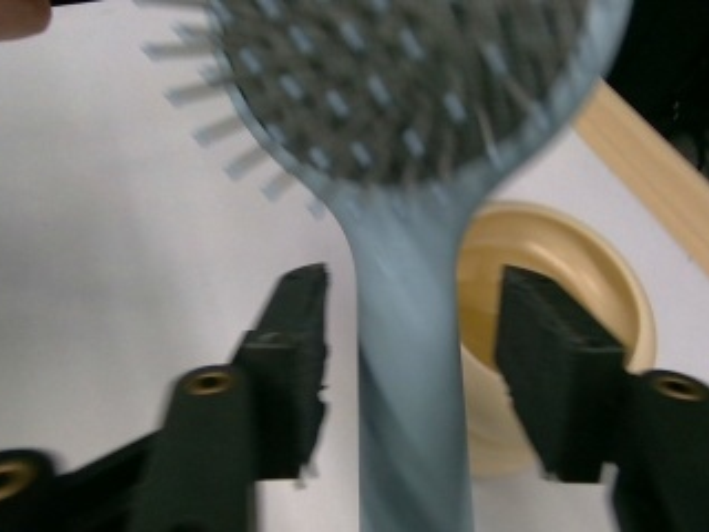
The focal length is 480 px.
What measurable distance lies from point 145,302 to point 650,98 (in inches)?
59.97

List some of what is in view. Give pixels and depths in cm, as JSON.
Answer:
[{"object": "handle", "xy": [410, 366], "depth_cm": 8.8}]

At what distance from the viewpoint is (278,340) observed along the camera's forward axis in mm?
73

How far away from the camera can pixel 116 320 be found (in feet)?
0.873

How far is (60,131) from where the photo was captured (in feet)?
1.103

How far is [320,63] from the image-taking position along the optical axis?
0.089m

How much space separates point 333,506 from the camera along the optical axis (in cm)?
22.4

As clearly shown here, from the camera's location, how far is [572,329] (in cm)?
7.5

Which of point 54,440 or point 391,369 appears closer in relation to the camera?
point 391,369

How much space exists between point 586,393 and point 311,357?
42 mm

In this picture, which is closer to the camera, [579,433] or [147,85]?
[579,433]

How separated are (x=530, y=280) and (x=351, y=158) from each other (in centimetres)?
4.2

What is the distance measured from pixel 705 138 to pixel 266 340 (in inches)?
69.80

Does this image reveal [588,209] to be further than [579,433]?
Yes

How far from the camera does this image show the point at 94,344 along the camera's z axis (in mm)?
258

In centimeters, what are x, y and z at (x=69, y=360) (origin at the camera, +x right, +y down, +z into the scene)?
(-14.8, 4.9, 25.3)

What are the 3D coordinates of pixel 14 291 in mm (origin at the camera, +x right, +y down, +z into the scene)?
(-189, 14, 271)

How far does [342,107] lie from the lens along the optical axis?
0.091 metres
